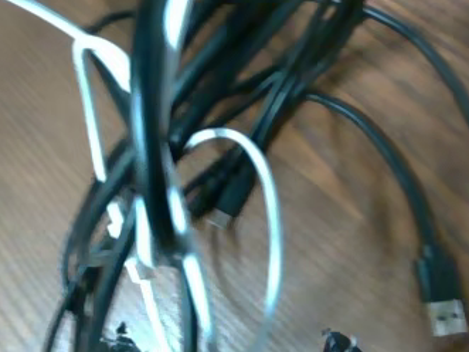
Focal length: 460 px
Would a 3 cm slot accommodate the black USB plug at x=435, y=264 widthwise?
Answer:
yes
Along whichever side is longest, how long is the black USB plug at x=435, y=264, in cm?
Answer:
That's around 3.4 cm.
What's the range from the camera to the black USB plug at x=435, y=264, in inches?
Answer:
I'd estimate 7.2 in.
